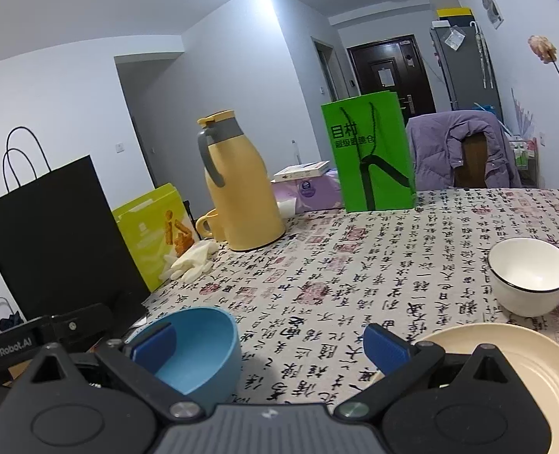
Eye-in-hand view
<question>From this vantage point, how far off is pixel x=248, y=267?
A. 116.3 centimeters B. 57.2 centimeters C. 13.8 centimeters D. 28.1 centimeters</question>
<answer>B</answer>
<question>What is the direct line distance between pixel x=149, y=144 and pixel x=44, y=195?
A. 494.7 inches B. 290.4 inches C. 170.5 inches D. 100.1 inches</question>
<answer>C</answer>
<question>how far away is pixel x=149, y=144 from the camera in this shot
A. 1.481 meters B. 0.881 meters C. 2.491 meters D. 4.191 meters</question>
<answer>D</answer>
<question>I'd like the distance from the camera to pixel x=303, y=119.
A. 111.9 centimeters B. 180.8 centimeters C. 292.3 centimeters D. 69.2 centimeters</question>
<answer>C</answer>
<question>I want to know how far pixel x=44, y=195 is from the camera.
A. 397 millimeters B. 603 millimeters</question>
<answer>A</answer>
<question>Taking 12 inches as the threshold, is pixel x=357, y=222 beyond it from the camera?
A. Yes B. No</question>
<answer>A</answer>
